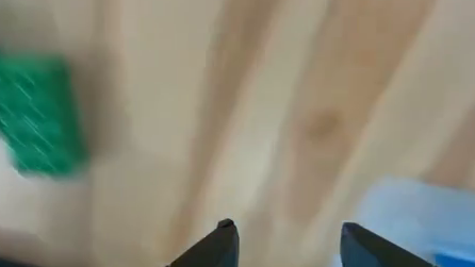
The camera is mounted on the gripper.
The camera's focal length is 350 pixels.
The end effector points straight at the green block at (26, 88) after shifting twelve centimetres to the left and four centimetres up.
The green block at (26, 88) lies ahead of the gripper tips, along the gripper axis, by seven centimetres.
